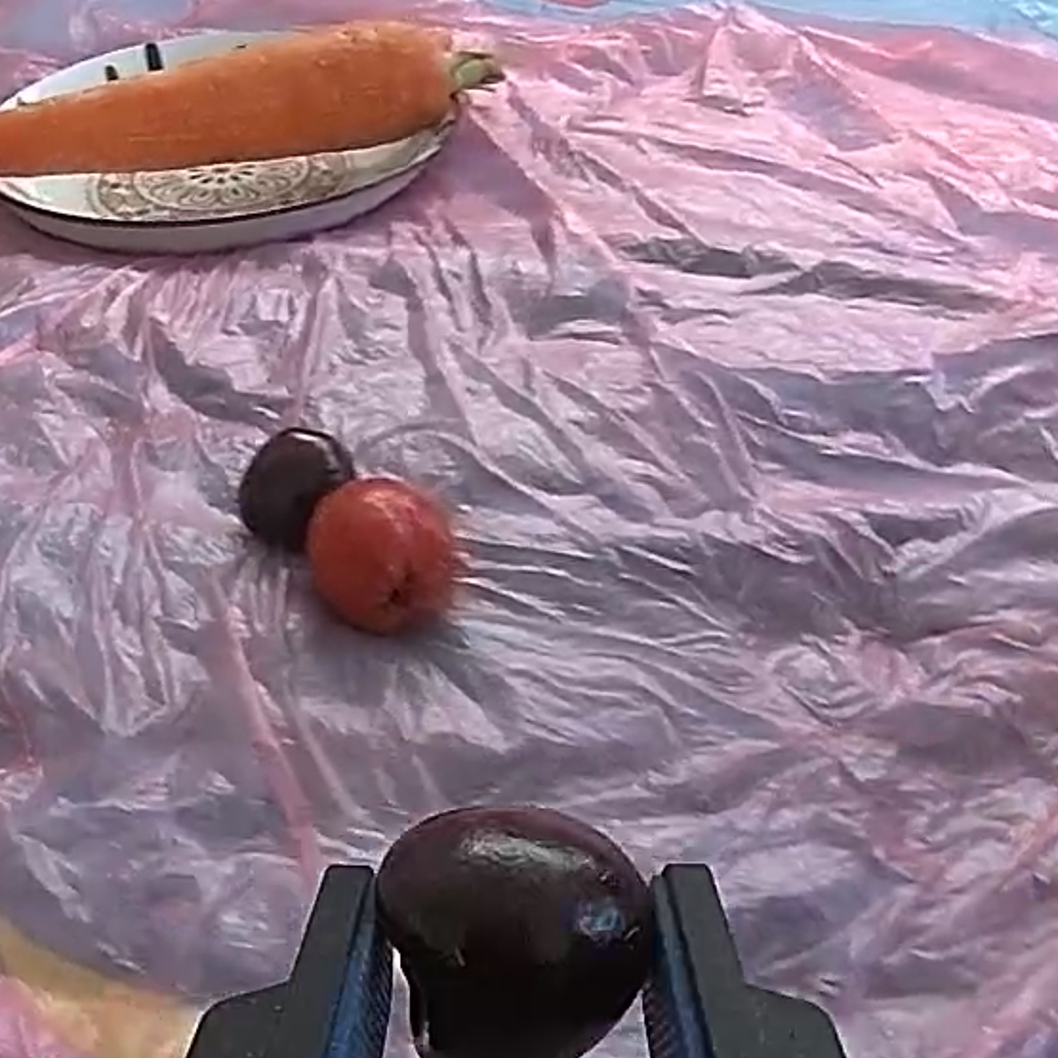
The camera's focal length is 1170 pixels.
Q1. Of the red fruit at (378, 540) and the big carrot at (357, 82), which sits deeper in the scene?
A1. The big carrot is further away.

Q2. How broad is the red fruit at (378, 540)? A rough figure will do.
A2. I'd estimate 31 millimetres.

